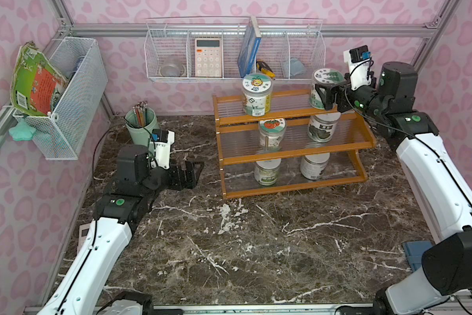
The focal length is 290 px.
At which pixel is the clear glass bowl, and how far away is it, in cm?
(171, 69), 97.2 cm
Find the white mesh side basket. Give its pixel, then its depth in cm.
(60, 134), 73.8 cm
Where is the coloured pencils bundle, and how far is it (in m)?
(140, 108), 1.008 m
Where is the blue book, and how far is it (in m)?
(251, 43), 0.873 m
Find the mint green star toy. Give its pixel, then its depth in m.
(22, 131), 0.637 m
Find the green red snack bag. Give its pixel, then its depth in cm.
(37, 86), 75.1 cm
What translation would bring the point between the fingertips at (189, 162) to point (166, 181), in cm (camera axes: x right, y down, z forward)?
-3.4, 3.4, -10.9
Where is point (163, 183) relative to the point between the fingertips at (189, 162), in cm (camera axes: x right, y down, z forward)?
-4.0, 3.6, -12.0
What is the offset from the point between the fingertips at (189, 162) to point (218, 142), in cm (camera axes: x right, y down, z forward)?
7.1, -5.3, 11.9
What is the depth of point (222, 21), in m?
0.977
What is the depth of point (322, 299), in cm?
78.9
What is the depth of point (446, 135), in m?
0.961
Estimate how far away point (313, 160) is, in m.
0.943
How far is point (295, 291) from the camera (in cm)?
80.4
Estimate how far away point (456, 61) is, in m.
0.919
